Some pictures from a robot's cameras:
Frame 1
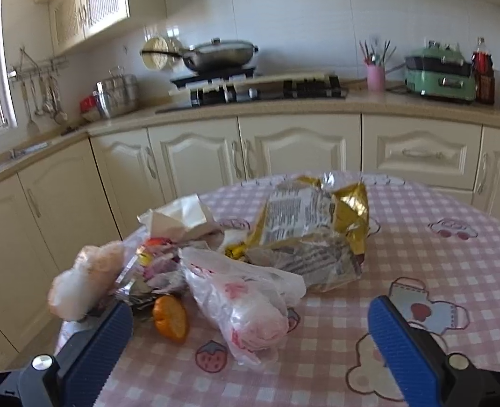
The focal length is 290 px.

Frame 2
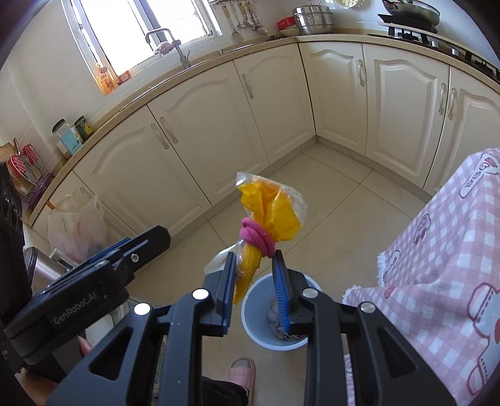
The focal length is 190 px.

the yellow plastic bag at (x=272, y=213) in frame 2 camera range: 11 cm
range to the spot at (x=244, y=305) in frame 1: 18 cm
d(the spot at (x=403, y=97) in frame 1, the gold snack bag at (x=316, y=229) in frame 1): 83 cm
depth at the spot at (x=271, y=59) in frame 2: 77 cm
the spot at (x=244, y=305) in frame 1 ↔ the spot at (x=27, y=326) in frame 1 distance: 130 cm
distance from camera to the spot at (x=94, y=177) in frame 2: 62 cm
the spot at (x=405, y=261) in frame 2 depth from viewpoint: 24 cm
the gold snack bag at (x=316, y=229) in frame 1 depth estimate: 27 cm
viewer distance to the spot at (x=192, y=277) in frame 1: 20 cm
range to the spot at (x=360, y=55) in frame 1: 116 cm
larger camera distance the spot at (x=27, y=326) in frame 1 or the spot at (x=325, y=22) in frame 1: the spot at (x=325, y=22) in frame 1
